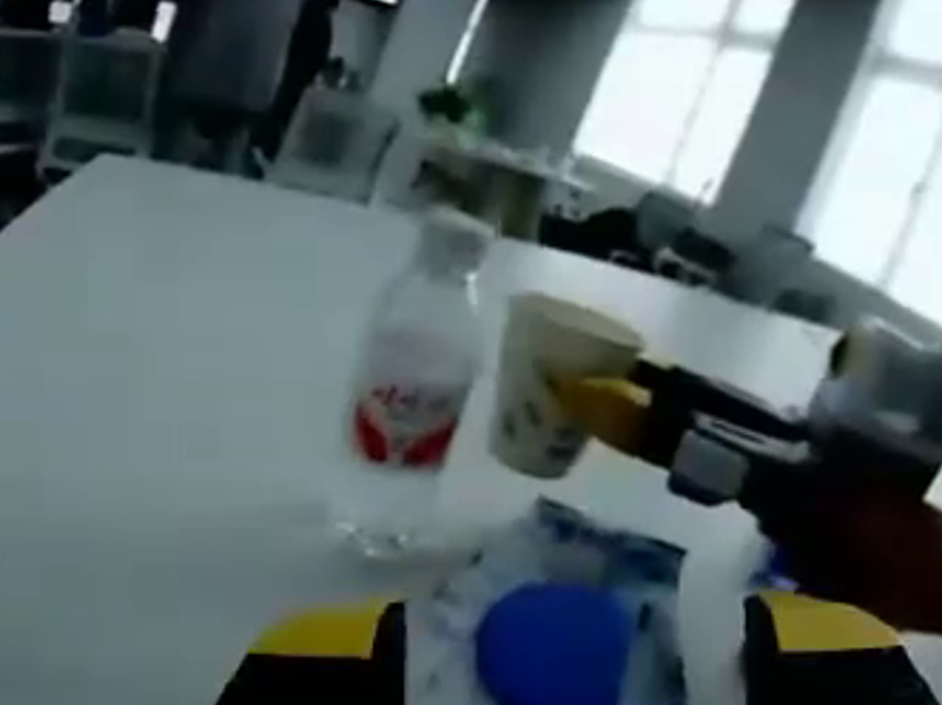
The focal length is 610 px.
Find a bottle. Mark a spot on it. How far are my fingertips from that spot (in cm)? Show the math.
Where the fingertips would meet: pixel (544, 580), depth ≈ 12.4 cm
Bottle: pixel (419, 359), depth ≈ 25.4 cm
Ahead = object depth - fingertip depth = 25.4 - 12.4 = 13.0 cm
Right of the fingertips ≈ -5.6 cm
Down from the fingertips ≈ -4.5 cm
Distance = sqrt(ahead^2 + right^2 + down^2) = sqrt(13.0^2 + (-5.6)^2 + (-4.5)^2) = 14.9 cm
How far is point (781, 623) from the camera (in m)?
0.091
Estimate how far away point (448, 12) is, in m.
4.933
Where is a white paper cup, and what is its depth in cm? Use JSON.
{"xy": [559, 336], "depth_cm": 28.0}
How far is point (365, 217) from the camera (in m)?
0.940
